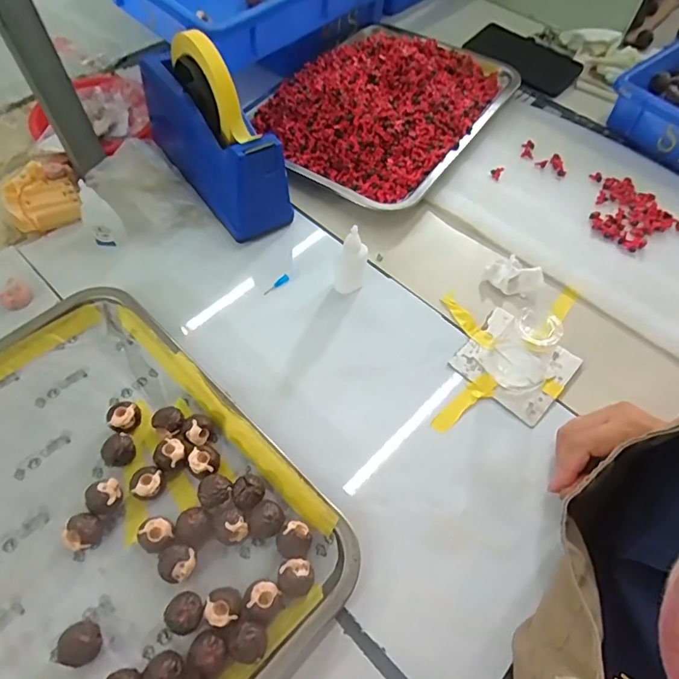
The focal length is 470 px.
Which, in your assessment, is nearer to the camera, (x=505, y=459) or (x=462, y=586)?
(x=462, y=586)

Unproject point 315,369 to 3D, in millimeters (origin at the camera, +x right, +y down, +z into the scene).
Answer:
(-22, 27, 436)

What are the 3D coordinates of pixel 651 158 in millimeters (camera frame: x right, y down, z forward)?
(402, -233, 610)

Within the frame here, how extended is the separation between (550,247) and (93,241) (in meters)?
0.49

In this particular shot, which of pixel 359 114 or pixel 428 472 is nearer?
pixel 428 472

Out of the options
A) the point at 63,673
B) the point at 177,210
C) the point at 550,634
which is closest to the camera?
the point at 550,634

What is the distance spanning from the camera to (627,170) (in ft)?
1.93

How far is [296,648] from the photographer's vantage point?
1.019ft

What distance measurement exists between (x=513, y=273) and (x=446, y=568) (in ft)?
0.94

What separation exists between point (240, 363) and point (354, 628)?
0.23 m

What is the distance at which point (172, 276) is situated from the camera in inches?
19.12

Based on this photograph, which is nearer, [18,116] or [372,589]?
[372,589]

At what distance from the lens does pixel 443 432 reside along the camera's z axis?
0.40 metres

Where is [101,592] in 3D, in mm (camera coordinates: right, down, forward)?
(-167, 177, 331)

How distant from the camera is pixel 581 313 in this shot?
18.46 inches

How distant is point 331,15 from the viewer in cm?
62.4

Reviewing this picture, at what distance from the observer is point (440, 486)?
0.38m

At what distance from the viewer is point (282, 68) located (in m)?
0.69

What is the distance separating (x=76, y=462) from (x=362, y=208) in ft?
1.20

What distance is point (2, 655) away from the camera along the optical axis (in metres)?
0.31

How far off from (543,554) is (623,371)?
0.21 m

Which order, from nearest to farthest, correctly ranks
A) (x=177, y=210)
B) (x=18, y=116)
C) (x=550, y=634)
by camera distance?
(x=550, y=634) → (x=177, y=210) → (x=18, y=116)

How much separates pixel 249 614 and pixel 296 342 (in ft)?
0.74
